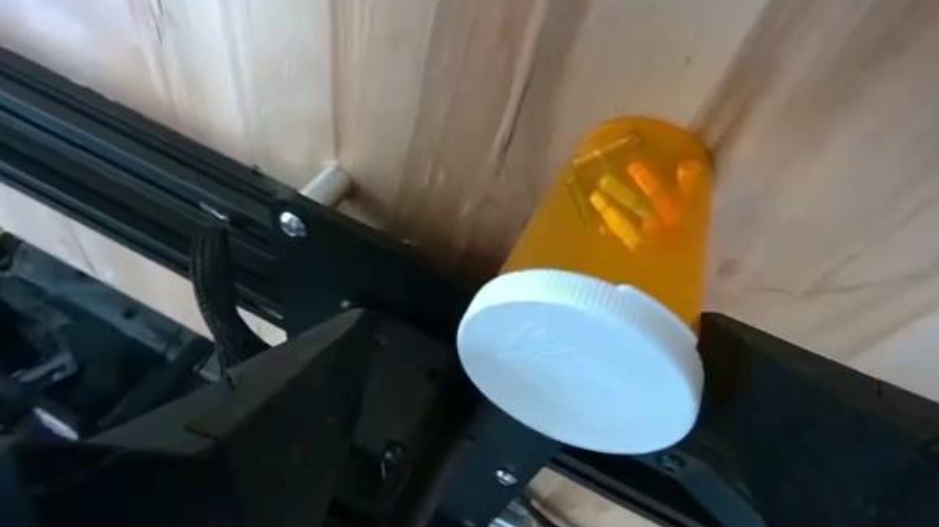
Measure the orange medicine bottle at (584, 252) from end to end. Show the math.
Real size ≈ 7.7 cm
Edges: (575, 444), (590, 133)
Apparent size = √((590 - 575)² + (444 - 133)²) = 311 px
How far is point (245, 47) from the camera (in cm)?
17.5
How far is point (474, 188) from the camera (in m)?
0.18
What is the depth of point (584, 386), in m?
0.10
